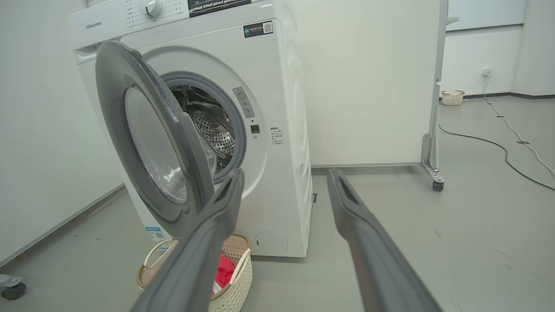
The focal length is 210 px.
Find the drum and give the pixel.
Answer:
(207,126)

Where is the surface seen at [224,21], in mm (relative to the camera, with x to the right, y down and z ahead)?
(-95, -256, 406)

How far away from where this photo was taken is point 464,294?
1.583 ft

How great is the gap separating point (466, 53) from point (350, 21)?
237.1cm

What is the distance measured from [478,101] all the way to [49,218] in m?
3.636

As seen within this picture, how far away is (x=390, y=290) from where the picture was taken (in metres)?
0.054

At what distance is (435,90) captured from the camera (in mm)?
847

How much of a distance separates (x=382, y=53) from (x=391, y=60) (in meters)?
0.046

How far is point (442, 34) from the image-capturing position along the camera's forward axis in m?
0.762

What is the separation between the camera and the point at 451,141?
1.330 m

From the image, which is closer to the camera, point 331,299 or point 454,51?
point 331,299

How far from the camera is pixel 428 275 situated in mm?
545

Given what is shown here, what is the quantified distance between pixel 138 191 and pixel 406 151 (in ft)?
3.558

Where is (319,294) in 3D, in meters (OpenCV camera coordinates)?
(0.118, 0.367, 0.545)

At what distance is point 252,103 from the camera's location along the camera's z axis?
1.609ft

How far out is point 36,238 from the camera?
2.787 ft

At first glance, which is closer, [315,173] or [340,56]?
[340,56]

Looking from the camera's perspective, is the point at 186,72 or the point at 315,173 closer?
the point at 186,72
